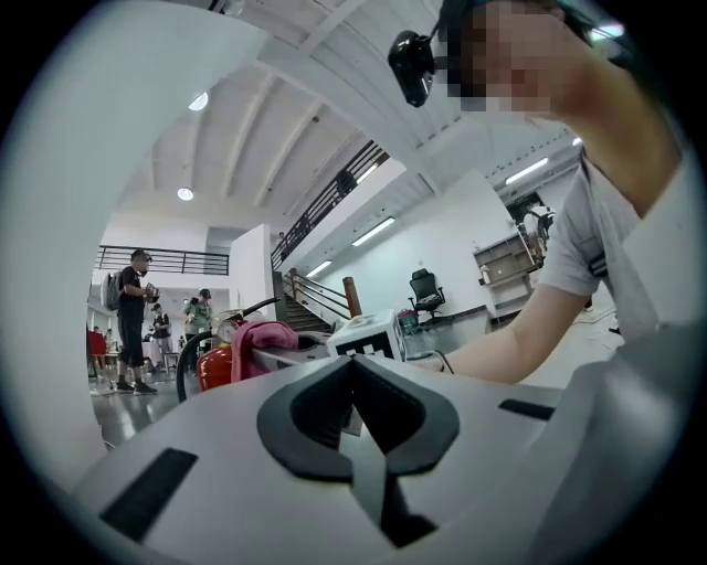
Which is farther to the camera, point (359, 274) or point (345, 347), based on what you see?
point (359, 274)

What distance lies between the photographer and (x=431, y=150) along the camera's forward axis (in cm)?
204.4

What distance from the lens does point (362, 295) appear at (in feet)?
15.157

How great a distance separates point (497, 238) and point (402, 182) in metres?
2.065

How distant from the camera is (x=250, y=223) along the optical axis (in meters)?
6.484

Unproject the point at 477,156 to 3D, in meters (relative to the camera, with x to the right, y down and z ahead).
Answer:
(2.445, -2.444, 2.342)

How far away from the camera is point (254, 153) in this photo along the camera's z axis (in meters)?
4.537

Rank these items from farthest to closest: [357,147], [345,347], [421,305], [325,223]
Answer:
[357,147] > [325,223] > [421,305] > [345,347]

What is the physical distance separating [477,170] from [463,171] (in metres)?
0.331

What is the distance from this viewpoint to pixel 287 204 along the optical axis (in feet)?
23.018

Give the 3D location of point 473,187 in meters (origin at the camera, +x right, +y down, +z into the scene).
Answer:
(2.490, -1.938, 2.732)

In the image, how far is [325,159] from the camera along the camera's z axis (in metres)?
5.372

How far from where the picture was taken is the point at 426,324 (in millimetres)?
3288

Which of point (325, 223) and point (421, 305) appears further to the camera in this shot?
point (325, 223)

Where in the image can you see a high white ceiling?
(255, 132)

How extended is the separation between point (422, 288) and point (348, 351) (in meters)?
3.510

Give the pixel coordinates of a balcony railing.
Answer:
(166,262)

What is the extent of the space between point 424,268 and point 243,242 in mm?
4019

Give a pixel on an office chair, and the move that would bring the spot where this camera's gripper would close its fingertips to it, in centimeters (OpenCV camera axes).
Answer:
[425, 292], offset (149.7, 21.0, 315.8)

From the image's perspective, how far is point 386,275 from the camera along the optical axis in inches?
163.69
